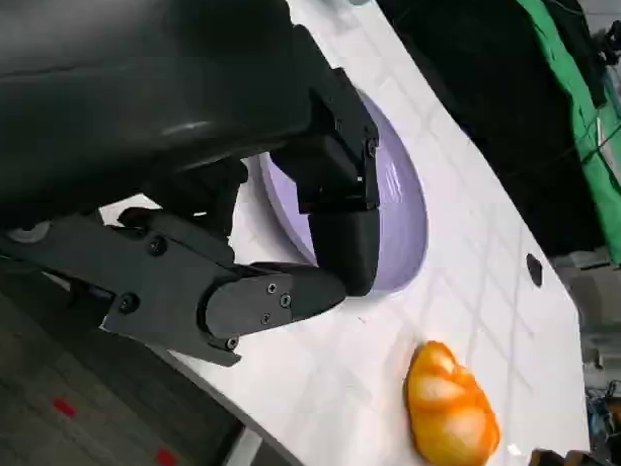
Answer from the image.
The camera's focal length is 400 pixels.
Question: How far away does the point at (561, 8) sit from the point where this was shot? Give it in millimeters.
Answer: 926 mm

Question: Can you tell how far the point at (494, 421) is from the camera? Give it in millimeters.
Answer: 327 mm

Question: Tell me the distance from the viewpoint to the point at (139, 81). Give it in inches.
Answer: 2 in

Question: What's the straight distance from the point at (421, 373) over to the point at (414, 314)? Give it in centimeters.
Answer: 6 cm

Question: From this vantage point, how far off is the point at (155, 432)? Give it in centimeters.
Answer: 89 cm

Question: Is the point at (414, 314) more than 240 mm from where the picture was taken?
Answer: yes

